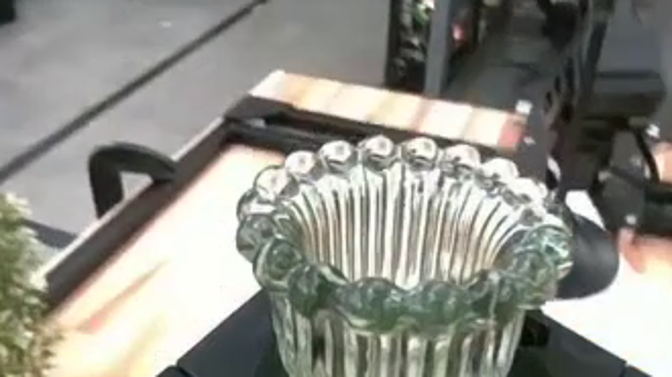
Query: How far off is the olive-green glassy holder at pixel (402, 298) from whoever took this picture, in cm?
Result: About 7.9 centimeters.
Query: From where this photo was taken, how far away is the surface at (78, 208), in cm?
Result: About 211.9 centimeters.
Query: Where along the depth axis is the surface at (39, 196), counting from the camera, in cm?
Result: About 218.3 centimeters.
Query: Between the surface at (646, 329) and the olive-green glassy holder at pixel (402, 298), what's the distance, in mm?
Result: About 525 millimeters.
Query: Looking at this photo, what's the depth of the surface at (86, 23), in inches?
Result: About 137.8 inches.
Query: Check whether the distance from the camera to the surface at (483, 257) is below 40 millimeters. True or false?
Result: False.
